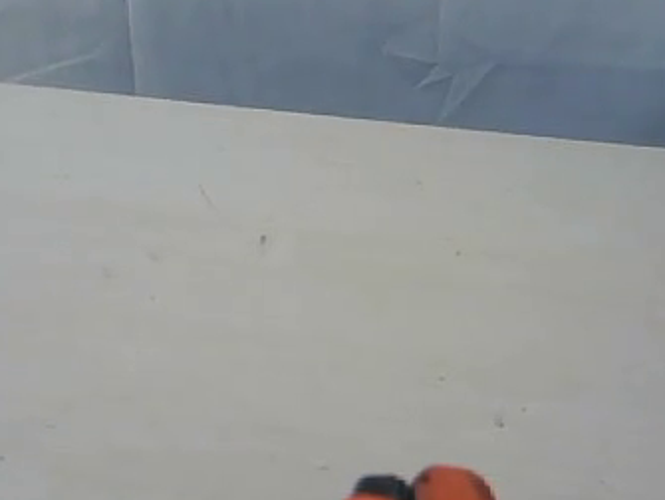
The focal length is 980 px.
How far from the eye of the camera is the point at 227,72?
0.844 metres

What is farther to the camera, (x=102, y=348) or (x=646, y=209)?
(x=646, y=209)

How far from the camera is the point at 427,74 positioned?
2.659ft

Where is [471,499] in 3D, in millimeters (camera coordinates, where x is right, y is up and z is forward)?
(15, -27, 104)

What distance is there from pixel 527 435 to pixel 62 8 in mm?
596

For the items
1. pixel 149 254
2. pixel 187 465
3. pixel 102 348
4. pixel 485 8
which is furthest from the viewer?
pixel 485 8

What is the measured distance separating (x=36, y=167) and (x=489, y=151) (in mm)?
289

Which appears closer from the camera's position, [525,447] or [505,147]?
[525,447]

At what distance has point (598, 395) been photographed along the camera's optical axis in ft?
1.434

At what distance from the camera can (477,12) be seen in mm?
777

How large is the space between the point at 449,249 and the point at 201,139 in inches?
7.87

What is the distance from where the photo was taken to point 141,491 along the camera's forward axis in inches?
14.92

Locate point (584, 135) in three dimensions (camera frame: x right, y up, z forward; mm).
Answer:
(212, 96, 813)

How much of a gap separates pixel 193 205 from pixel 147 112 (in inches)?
5.61

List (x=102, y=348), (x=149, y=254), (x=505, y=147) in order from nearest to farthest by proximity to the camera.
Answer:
1. (x=102, y=348)
2. (x=149, y=254)
3. (x=505, y=147)

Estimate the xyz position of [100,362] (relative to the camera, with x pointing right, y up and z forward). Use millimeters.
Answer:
(-103, -50, 448)

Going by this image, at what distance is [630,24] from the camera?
76.0 centimetres

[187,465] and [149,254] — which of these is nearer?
[187,465]

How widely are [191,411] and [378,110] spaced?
467 mm

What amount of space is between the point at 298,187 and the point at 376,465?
24.8cm

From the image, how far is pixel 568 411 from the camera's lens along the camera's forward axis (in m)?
0.427

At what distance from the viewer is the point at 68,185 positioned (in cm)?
59.4

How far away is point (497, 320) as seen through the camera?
48.7 centimetres
